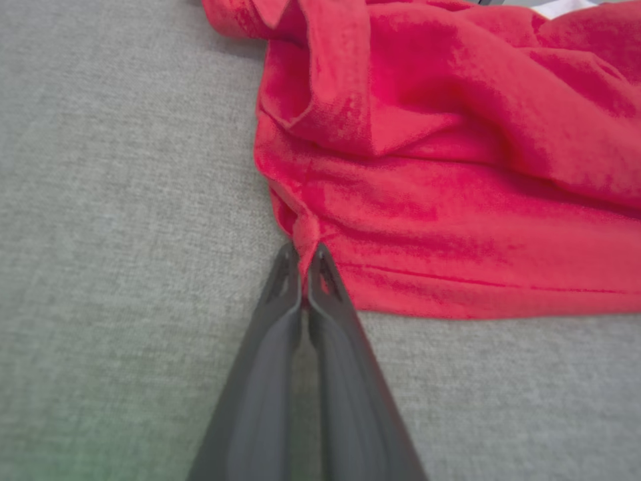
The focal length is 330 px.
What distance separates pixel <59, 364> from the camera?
About 7.1cm.

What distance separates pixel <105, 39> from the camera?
About 12.4cm.

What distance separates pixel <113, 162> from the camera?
About 9.7cm.

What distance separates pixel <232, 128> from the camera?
About 11.2cm.

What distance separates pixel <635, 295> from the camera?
About 10.9cm.

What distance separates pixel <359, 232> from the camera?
About 10.0cm.

